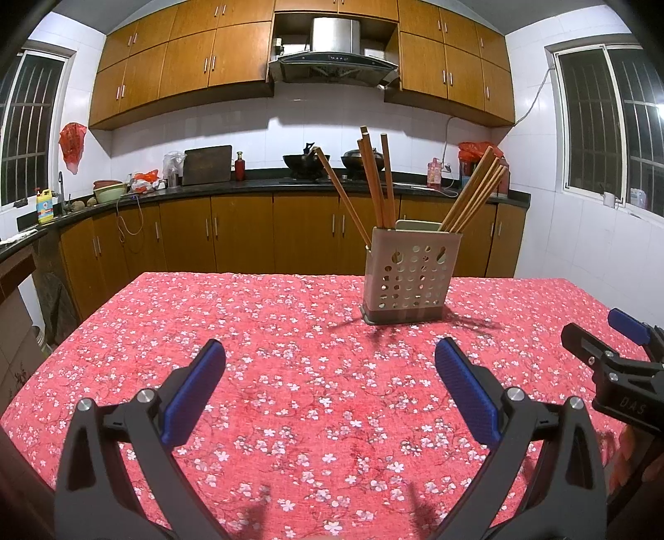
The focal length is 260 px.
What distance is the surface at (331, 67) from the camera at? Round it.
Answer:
Its depth is about 129 centimeters.
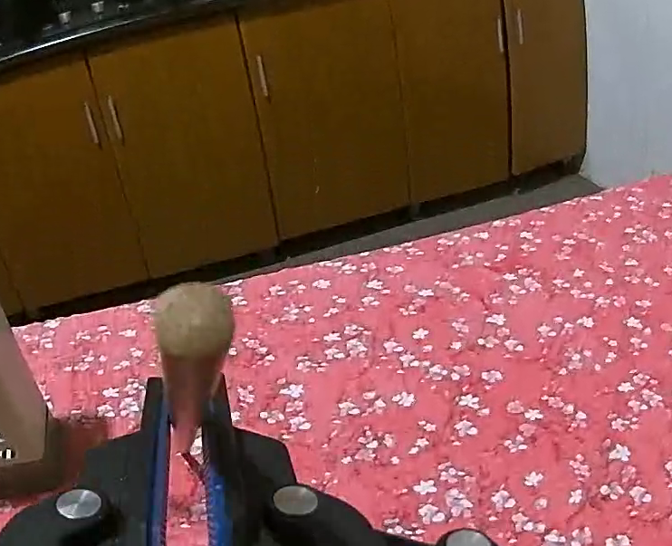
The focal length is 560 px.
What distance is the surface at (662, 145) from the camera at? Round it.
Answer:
Its depth is about 150 centimeters.
